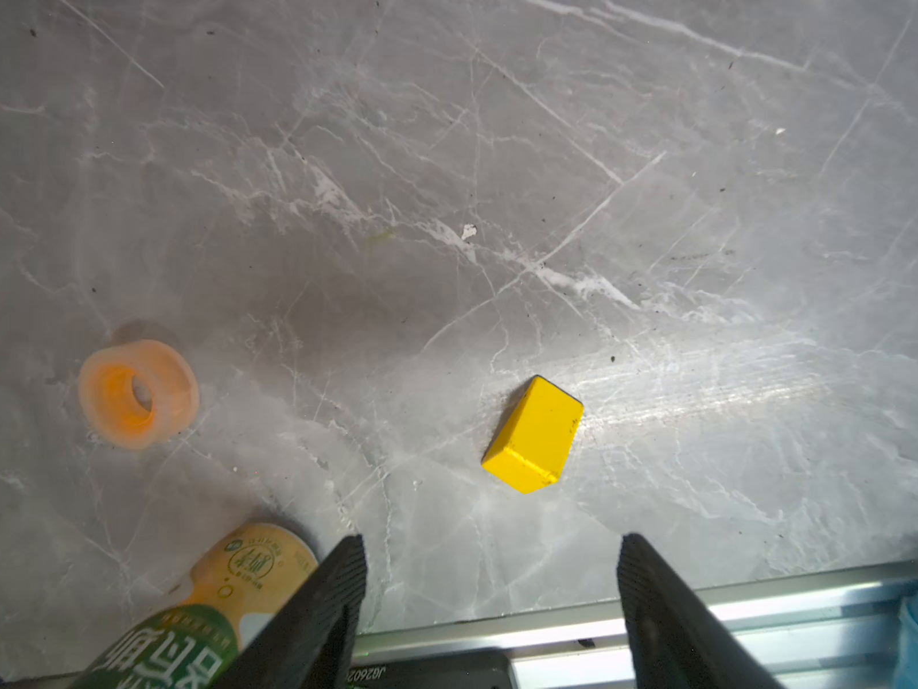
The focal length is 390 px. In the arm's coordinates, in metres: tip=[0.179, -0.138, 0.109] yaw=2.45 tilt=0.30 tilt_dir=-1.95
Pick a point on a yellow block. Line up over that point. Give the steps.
Yellow block: pixel (527, 453)
Spot straight below the gripper: (507, 419)
Offset right in the image: about 0.010 m
Offset up in the image: about -0.010 m
Image right, in the arm's axes = (cos(yaw), sin(yaw)) = (cos(2.45), sin(2.45)) = (-0.770, 0.638)
Image up, in the arm's axes = (-sin(yaw), cos(yaw)) = (-0.638, -0.770)
Move = offset right * image right + offset up * image up = 0.010 * (-0.770, 0.638) + (-0.010) * (-0.638, -0.770) = (-0.001, 0.014) m
New position = tip + move = (0.179, -0.138) + (-0.001, 0.014) = (0.178, -0.124) m
Distance to move = sqrt((-0.001)^2 + 0.014^2) = 0.014 m
Lined up already (within 0.02 m)? 0.014 < 0.02, so yes
